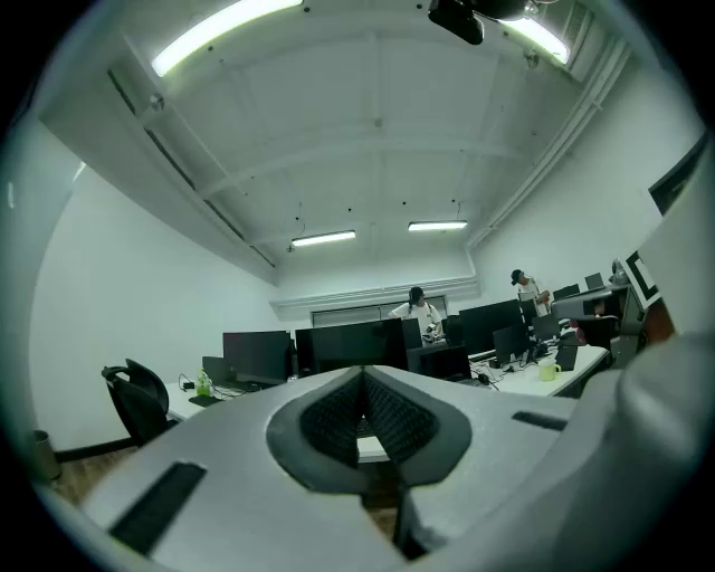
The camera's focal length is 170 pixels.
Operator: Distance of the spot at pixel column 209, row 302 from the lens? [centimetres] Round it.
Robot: 203 centimetres
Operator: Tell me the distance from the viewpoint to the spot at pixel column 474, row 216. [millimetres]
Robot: 3254 millimetres
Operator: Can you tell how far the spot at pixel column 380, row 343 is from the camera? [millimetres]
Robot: 876 millimetres
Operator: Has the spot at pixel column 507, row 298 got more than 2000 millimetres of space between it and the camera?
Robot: yep
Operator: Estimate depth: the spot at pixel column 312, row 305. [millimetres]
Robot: 4123 millimetres
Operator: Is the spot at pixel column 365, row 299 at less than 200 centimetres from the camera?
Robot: nope
